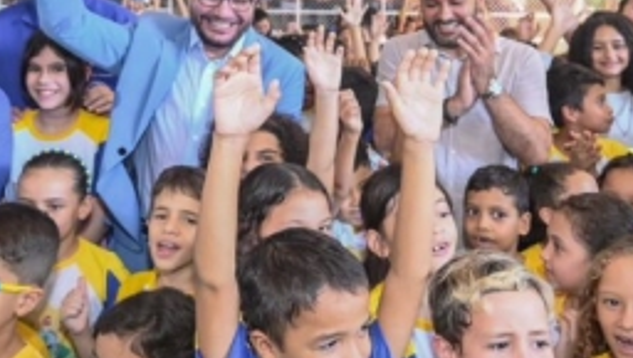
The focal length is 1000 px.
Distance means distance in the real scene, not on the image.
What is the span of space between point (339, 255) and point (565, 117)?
2479mm

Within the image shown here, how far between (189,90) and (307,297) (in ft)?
5.38

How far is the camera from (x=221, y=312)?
233cm

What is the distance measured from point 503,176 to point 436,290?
3.57ft

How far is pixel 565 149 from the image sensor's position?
4517 millimetres

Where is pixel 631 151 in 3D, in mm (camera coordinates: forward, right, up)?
(4366, 1309, 118)

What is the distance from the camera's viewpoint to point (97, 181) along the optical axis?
3641mm

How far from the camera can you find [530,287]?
250cm

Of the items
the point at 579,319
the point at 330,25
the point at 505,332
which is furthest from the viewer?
the point at 330,25

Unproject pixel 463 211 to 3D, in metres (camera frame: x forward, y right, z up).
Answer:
(3.91, 0.55, -0.12)

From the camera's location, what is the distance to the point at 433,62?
253cm

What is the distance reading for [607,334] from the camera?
283 centimetres

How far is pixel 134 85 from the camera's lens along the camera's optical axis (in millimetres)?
3719

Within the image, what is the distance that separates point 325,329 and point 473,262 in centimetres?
49

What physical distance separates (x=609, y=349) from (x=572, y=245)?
489 millimetres

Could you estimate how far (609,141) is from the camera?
4.59 meters

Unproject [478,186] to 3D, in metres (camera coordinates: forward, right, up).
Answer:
(3.65, 0.57, -0.02)

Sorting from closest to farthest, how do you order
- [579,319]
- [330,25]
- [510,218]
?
[579,319] → [510,218] → [330,25]

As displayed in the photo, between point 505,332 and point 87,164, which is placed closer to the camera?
point 505,332

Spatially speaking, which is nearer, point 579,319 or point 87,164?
point 579,319

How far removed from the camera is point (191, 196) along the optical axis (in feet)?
10.3

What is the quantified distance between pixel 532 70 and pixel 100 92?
1.81 meters

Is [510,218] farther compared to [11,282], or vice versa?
[510,218]
